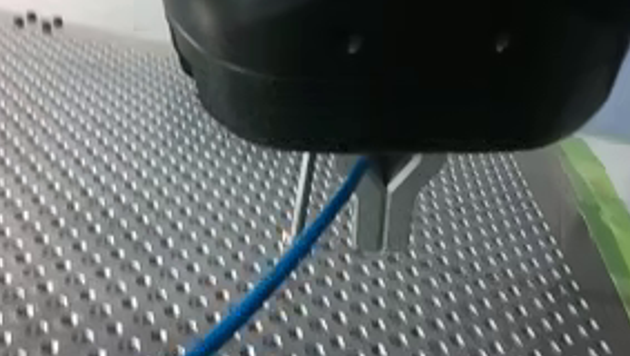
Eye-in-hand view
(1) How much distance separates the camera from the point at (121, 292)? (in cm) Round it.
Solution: Around 33 cm.
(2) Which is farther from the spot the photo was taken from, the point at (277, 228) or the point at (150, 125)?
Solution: The point at (150, 125).
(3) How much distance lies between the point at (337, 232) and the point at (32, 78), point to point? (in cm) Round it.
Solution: Around 32 cm.
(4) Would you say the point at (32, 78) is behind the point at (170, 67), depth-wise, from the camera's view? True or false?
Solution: False.
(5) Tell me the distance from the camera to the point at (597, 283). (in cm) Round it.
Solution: Around 42 cm.
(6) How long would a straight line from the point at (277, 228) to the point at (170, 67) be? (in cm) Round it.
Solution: Around 32 cm.
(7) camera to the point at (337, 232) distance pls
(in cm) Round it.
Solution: Around 42 cm.
